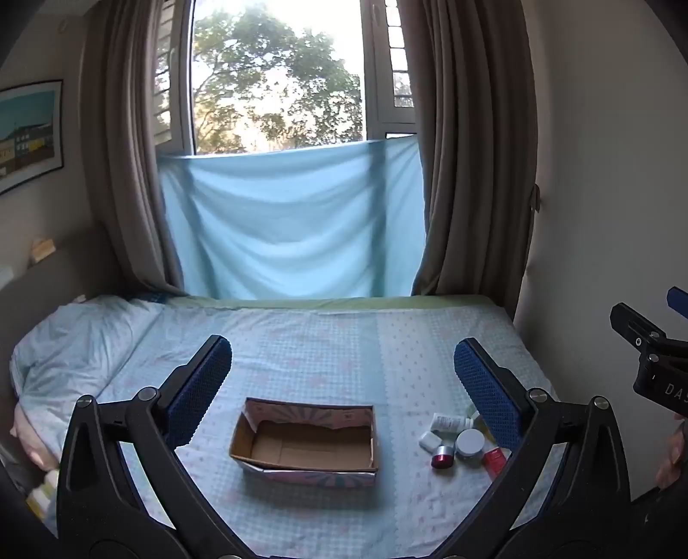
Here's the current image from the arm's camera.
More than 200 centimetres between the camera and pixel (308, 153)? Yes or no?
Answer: no
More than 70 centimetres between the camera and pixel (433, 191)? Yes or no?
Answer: yes
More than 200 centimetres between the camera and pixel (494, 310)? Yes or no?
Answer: no
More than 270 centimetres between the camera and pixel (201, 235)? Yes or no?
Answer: no
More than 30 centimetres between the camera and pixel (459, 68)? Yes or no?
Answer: yes
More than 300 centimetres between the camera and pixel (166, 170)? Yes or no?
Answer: no
